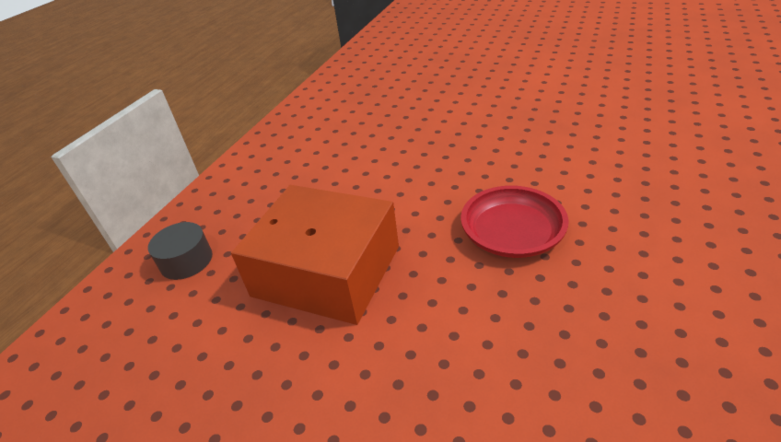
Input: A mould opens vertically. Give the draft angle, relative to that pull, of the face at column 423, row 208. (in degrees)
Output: 90 degrees
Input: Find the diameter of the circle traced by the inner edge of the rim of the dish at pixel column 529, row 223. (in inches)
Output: 2 in
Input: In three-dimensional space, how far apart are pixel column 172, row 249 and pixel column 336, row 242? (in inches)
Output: 4 in
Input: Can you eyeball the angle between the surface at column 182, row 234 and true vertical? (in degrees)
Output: 90 degrees
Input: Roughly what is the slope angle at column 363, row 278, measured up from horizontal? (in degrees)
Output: 90 degrees
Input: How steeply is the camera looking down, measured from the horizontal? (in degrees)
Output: 40 degrees
